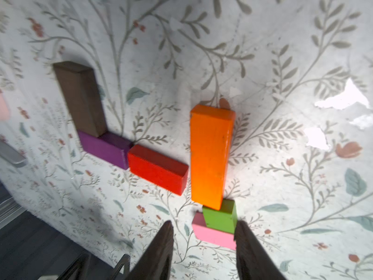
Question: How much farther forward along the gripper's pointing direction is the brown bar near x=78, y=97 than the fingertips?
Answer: 76 millimeters

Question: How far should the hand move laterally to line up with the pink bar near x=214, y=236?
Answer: right: 6 millimeters

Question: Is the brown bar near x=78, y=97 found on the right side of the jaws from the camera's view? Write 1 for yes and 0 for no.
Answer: 0

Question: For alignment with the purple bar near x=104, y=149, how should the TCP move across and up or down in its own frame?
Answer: left: 112 millimeters; up: 2 millimeters

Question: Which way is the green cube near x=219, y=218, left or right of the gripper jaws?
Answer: right

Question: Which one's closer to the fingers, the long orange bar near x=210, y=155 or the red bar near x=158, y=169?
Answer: the long orange bar

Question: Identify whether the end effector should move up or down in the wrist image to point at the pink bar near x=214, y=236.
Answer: down

